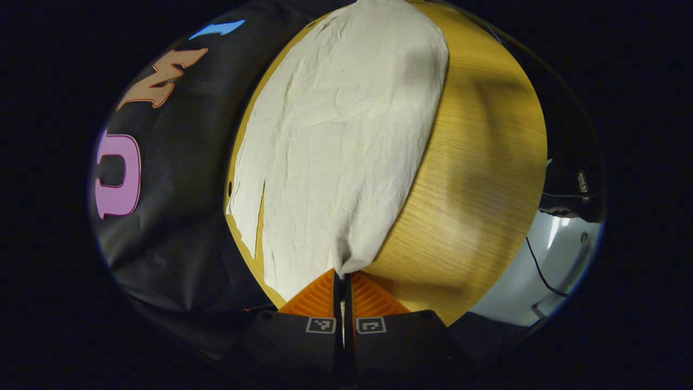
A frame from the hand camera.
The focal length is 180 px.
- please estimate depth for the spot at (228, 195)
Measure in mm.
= 527
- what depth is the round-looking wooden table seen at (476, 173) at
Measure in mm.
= 76
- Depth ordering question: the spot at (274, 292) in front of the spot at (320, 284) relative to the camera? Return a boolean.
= False
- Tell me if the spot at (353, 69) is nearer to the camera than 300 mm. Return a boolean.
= True
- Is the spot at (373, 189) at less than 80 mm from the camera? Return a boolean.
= False
